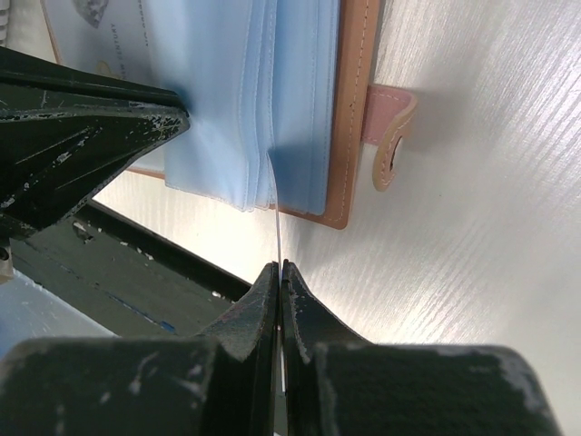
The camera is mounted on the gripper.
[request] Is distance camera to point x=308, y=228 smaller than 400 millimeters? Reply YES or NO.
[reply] YES
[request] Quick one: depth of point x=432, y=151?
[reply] Maybe 126 millimeters.
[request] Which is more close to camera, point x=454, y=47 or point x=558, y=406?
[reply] Point x=454, y=47 is nearer the lens.
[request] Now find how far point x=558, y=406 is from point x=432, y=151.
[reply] ~129 millimeters
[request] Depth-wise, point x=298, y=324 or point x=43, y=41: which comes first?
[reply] Point x=298, y=324 is in front.
